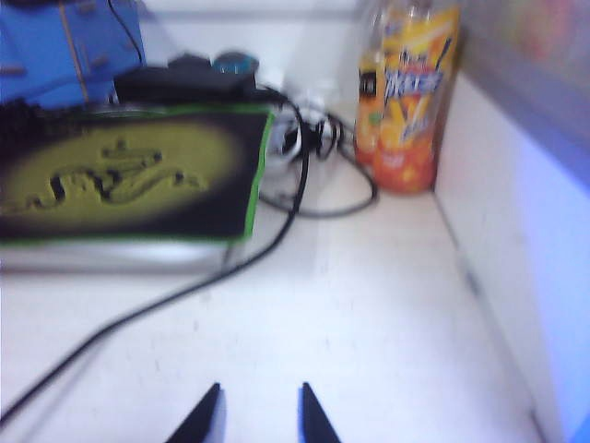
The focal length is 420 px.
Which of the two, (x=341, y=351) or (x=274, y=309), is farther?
(x=274, y=309)

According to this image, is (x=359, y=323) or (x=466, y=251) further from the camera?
(x=466, y=251)

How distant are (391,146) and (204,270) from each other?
0.223 metres

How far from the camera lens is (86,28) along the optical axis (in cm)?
49.8

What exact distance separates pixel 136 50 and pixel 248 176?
40.2 centimetres

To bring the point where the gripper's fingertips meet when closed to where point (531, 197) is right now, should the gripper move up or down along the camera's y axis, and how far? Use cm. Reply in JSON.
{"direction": "up", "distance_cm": 5.1}

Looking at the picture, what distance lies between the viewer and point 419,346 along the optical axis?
0.945 feet

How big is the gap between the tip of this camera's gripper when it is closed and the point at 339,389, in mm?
183

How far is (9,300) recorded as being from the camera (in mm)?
332

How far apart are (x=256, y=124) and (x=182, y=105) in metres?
0.110

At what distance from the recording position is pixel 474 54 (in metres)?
0.351

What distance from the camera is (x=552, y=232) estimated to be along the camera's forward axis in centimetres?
23.1

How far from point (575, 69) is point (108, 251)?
1.000 feet

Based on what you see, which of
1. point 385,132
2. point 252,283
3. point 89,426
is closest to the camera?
point 89,426

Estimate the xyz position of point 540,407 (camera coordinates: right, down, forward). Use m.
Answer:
(0.137, 0.107, 0.240)

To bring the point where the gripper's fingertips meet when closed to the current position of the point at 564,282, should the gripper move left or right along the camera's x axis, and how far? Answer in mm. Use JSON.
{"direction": "right", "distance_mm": 146}

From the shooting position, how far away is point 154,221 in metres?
0.304

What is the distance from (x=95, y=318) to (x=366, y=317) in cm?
20.2

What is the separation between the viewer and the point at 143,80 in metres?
0.497

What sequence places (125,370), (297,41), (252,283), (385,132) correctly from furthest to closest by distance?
(297,41), (385,132), (252,283), (125,370)

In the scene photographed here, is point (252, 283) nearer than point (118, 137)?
Yes

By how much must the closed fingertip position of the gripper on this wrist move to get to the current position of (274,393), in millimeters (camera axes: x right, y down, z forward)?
(-7, 70, 165)

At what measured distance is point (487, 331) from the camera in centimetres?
29.6

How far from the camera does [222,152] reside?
39.2cm

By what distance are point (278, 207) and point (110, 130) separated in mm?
200

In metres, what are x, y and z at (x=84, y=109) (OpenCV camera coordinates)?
(-0.255, -0.131, 0.498)

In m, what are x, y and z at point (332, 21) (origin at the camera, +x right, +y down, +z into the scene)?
(0.049, -0.300, 0.637)
